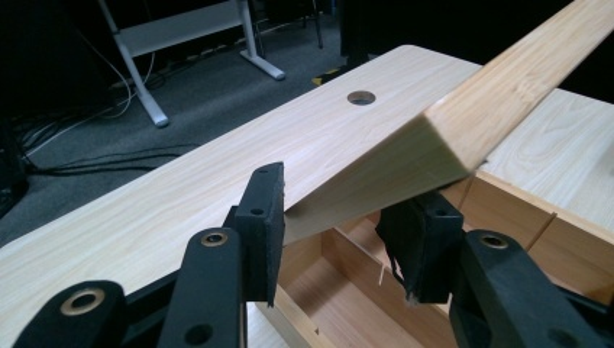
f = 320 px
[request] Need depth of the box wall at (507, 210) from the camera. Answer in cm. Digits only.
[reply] 28.9
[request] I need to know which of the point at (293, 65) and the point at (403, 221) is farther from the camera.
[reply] point at (293, 65)
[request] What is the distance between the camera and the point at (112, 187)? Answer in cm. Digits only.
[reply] 136.1
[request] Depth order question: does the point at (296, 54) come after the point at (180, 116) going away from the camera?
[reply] Yes
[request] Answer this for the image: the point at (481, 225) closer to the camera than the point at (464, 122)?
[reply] No
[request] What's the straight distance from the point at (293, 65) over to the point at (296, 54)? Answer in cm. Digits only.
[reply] 17.8
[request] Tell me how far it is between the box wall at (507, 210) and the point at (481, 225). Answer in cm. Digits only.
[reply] 3.6
